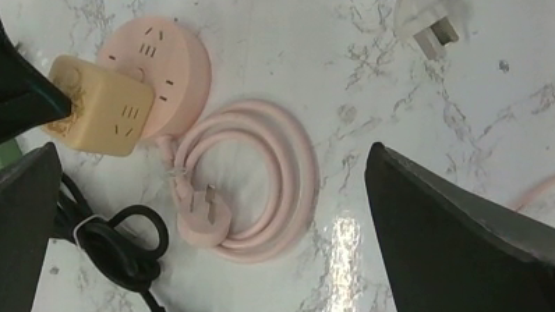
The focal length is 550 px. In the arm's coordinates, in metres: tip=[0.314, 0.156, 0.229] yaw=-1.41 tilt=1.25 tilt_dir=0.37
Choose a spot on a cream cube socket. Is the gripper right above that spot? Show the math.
Cream cube socket: at (110, 103)
Spot straight below the gripper: (410, 213)
Gap right in the picture ~ -0.172 m
Gap up in the picture ~ 0.078 m
Picture right, in the arm's axes = (cos(yaw), sin(yaw)) = (cos(-1.41), sin(-1.41)) = (0.160, -0.987)
Picture up, in the arm's axes = (-sin(yaw), cos(yaw)) = (0.987, 0.160)
Move = gap right * picture right + gap up * picture up = -0.172 * (0.160, -0.987) + 0.078 * (0.987, 0.160) = (0.049, 0.182) m
Goal = tip + move = (0.314, 0.156) + (0.049, 0.182) = (0.363, 0.338) m
Distance to move = sqrt(0.049**2 + 0.182**2) = 0.188 m
Lined up (within 0.02 m)? 0.188 >= 0.02, so no
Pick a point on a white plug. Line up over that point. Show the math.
White plug: at (423, 22)
Spot straight below the gripper: (410, 213)
Gap right in the picture ~ 0.028 m
Gap up in the picture ~ 0.104 m
Picture right, in the arm's axes = (cos(yaw), sin(yaw)) = (cos(-1.41), sin(-1.41)) = (0.160, -0.987)
Picture up, in the arm's axes = (-sin(yaw), cos(yaw)) = (0.987, 0.160)
Move = gap right * picture right + gap up * picture up = 0.028 * (0.160, -0.987) + 0.104 * (0.987, 0.160) = (0.107, -0.011) m
Goal = tip + move = (0.314, 0.156) + (0.107, -0.011) = (0.421, 0.145) m
Distance to move = sqrt(0.107**2 + (-0.011)**2) = 0.108 m
Lined up to begin with (within 0.02 m)? 0.108 >= 0.02, so no
